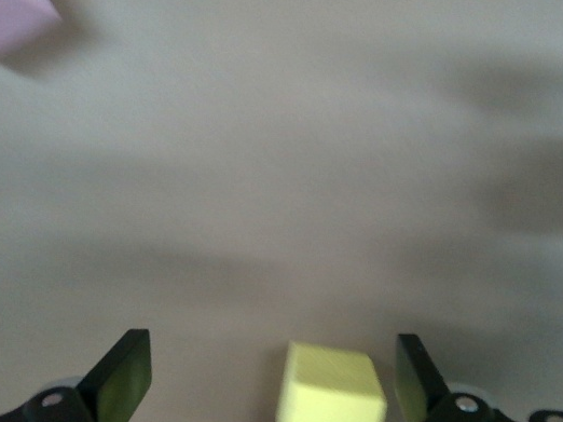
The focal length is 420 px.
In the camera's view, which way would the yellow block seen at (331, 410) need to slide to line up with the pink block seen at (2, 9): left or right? Left
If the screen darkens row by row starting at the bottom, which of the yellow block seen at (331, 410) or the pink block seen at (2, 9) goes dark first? The yellow block
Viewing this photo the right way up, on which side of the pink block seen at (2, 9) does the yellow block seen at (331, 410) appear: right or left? Right
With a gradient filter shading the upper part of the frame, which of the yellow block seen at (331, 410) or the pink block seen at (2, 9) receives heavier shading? The pink block
